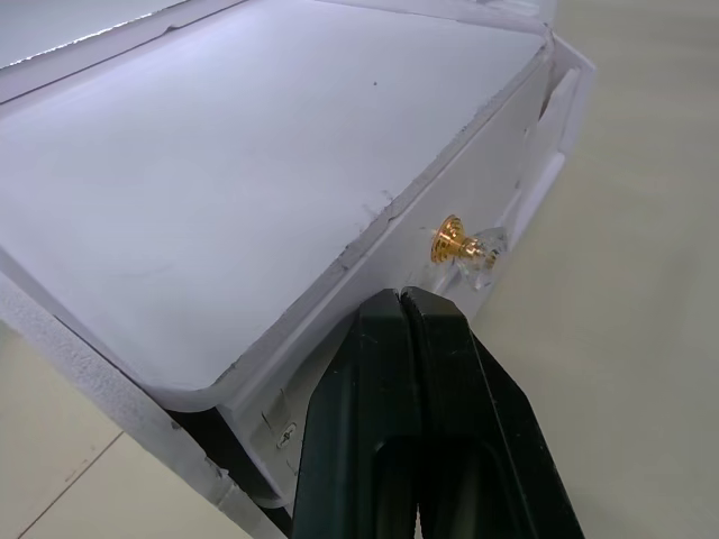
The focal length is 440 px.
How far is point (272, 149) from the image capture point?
11.0 centimetres

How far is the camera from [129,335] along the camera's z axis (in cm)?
7.2

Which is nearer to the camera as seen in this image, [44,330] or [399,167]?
[44,330]

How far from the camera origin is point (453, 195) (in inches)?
4.26

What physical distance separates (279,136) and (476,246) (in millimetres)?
59

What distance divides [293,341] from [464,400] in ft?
0.097

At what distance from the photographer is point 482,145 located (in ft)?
0.375

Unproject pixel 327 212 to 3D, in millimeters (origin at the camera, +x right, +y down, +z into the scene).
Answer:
(-7, -11, 90)

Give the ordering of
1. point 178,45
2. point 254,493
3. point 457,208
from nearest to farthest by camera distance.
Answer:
point 254,493 → point 457,208 → point 178,45

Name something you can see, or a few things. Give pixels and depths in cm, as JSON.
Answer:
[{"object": "gold knob", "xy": [452, 238], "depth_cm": 11.1}]

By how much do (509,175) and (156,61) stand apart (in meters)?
0.133

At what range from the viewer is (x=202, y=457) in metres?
0.069

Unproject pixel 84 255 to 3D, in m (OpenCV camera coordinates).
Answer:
(-0.056, -0.002, 0.088)

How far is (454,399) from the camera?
6.2 cm

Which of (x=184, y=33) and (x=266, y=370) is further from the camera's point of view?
(x=184, y=33)

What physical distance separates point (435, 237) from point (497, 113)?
3.9 cm

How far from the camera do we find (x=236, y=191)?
10.0 centimetres

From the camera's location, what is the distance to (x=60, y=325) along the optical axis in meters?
0.073
